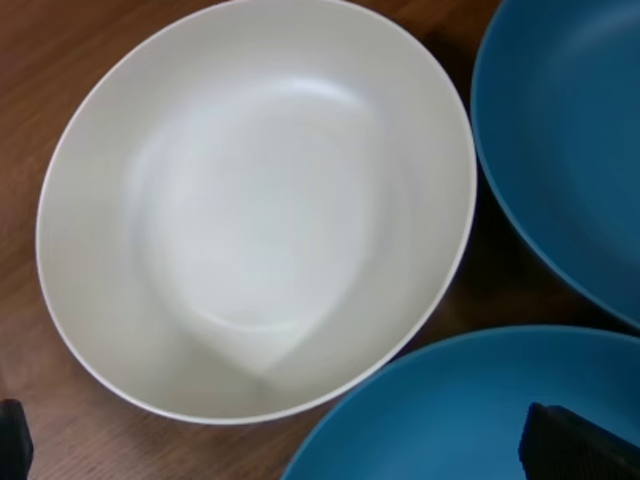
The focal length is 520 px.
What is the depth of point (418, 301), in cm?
20.1
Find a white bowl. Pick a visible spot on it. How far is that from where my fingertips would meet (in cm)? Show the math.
Where the fingertips would meet: pixel (288, 427), depth ≈ 9.5 cm
White bowl: pixel (259, 186), depth ≈ 27.7 cm
Ahead = object depth − fingertip depth = 27.7 − 9.5 = 18.2 cm
Right of the fingertips ≈ -1.6 cm
Down from the fingertips ≈ -6.2 cm
Straight-line distance = √(ahead² + right² + down²) = √(18.2² + (-1.6)² + (-6.2)²) = 19.3 cm
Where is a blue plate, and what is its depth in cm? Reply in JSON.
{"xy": [408, 460], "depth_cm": 20.6}
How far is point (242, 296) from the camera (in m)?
0.259
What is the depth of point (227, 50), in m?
0.280
